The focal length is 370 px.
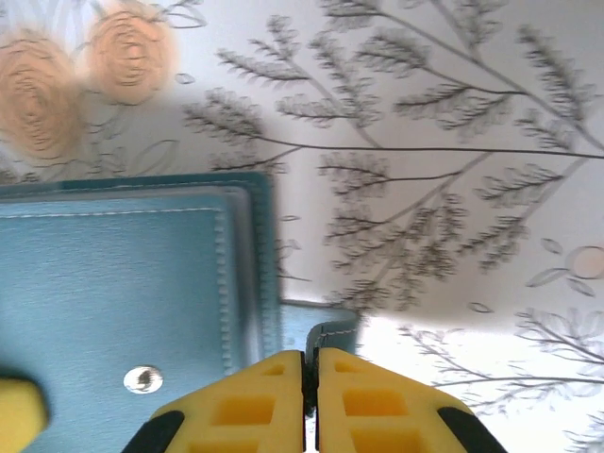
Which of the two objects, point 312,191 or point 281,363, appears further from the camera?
point 312,191

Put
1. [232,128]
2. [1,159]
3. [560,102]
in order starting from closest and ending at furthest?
[560,102] < [232,128] < [1,159]

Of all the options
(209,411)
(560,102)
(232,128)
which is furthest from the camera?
(232,128)

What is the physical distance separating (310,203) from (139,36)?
7.0 cm

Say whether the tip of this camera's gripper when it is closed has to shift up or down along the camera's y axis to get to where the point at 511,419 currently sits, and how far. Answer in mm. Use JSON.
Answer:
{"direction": "down", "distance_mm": 20}

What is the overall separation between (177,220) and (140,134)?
3.7 cm

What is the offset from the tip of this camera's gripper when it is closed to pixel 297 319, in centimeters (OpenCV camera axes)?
(-0.3, -0.6, 2.3)

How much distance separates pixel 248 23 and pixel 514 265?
9.5cm

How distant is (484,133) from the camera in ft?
0.293

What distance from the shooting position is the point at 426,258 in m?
0.101

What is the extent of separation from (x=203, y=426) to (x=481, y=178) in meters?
0.082

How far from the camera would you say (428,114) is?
3.60 inches

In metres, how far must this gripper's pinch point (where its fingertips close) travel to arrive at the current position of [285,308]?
0.026

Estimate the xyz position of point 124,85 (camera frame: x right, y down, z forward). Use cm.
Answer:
(-5.6, -4.3, 11.2)

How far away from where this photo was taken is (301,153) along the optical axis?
0.337ft

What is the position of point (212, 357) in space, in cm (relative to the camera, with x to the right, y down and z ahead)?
(-2.7, 3.9, 10.9)

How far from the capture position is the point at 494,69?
85mm

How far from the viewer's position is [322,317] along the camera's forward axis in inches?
4.47

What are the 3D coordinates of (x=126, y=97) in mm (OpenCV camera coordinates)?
(-55, -40, 113)

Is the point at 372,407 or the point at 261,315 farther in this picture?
the point at 261,315

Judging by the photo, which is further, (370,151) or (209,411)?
(370,151)

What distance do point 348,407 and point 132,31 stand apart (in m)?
0.115

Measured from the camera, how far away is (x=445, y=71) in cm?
8.8

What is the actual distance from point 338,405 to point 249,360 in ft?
0.163

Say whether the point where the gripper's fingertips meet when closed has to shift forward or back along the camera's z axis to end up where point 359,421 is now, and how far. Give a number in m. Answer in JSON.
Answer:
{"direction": "back", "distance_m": 0.035}

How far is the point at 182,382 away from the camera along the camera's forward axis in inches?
4.37

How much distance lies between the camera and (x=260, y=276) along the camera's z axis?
4.34 inches
